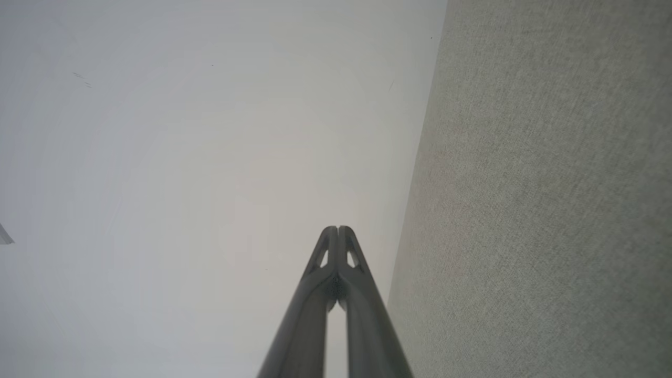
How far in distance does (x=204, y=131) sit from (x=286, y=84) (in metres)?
0.198

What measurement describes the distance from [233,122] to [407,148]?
1.249 feet

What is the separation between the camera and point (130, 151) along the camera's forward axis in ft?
1.727

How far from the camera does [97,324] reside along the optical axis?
2.301ft

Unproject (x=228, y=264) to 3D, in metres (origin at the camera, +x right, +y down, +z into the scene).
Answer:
(-0.285, 0.201, 0.689)

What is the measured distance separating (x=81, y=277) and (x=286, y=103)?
0.672 m

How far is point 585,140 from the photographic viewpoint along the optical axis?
12.4 centimetres

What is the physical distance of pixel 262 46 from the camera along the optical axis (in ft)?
1.572

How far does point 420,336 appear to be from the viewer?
13.47 inches

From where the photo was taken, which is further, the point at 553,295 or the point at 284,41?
the point at 284,41

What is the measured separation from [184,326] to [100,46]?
75.0cm

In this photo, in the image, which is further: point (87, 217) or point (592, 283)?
point (87, 217)

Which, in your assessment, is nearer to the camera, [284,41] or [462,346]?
[462,346]

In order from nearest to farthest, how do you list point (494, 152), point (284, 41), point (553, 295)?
point (553, 295) < point (494, 152) < point (284, 41)

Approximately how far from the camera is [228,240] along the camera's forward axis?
656mm

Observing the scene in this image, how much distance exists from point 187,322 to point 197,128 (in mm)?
598

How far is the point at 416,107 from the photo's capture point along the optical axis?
0.542 meters

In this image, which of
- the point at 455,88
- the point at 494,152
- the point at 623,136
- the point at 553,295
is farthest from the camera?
the point at 455,88

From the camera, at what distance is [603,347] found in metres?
0.115

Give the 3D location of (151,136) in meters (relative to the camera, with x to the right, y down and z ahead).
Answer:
(-0.378, -0.108, 0.526)

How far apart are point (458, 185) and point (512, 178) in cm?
7.2

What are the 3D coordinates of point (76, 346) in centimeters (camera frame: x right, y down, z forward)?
(-77.6, 47.2, 73.2)

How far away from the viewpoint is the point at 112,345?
0.747 meters
